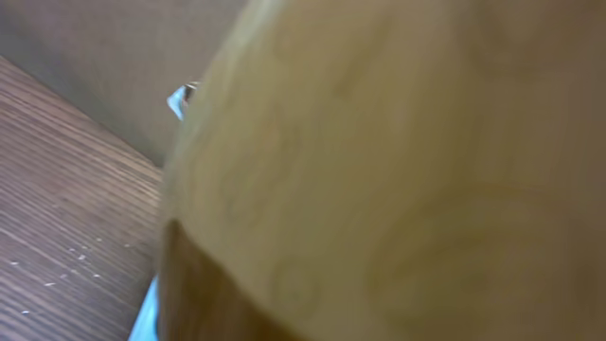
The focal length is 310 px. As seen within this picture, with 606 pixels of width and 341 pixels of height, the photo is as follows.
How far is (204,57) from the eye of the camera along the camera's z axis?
24.2cm

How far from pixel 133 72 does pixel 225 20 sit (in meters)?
0.108

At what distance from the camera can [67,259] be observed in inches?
8.32

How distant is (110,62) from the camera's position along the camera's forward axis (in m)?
0.274

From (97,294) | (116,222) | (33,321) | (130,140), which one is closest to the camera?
(33,321)

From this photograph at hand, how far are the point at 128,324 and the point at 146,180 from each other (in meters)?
0.125

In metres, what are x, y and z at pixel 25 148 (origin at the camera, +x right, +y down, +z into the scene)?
(-0.221, -0.017, 0.245)

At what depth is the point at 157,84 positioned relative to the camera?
0.885 ft

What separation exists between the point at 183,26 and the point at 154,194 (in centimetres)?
14.6

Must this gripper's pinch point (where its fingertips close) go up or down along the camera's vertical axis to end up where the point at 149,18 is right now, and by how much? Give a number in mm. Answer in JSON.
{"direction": "up", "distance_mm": 154}

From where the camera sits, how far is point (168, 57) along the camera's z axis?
25.2 centimetres

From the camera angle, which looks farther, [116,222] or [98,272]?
[116,222]

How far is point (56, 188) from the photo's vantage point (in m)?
0.237

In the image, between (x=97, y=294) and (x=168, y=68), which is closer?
(x=97, y=294)

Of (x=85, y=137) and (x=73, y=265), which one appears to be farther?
(x=85, y=137)

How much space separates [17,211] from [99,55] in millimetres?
147

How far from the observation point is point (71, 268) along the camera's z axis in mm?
209

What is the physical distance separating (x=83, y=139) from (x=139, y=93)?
65mm

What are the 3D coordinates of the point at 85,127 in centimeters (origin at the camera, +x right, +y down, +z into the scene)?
(-20.1, -3.9, 28.5)

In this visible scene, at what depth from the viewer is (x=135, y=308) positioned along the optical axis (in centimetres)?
21.2

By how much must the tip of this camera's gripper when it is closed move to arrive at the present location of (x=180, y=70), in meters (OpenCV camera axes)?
(-0.100, -0.117, 0.160)

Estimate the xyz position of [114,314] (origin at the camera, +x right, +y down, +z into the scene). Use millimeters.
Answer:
(-125, 98, 204)

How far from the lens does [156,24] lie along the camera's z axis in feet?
0.788

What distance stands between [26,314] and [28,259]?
1.41 inches

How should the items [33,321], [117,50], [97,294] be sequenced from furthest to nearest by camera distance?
1. [117,50]
2. [97,294]
3. [33,321]

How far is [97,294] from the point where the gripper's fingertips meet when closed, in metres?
0.184
